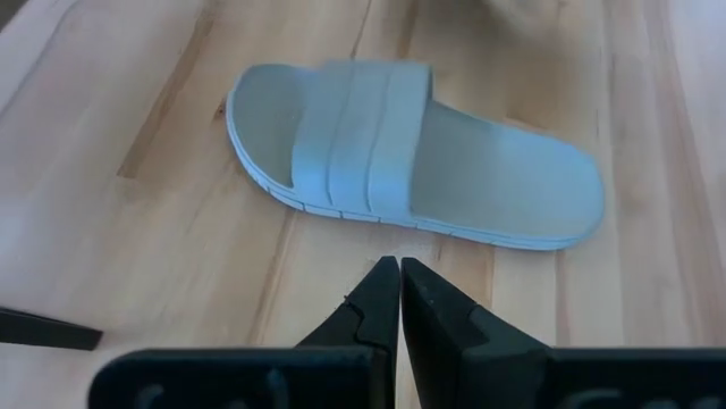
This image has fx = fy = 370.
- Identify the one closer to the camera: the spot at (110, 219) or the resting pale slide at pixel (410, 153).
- It's the resting pale slide at pixel (410, 153).
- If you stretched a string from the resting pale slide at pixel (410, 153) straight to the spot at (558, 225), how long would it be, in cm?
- It comes to 11.7 cm.
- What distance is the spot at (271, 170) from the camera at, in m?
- Depth: 0.238 m.
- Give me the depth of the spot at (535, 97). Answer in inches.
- That's 13.7 in.
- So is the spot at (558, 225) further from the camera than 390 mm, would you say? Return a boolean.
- false
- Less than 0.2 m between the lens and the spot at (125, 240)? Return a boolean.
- false
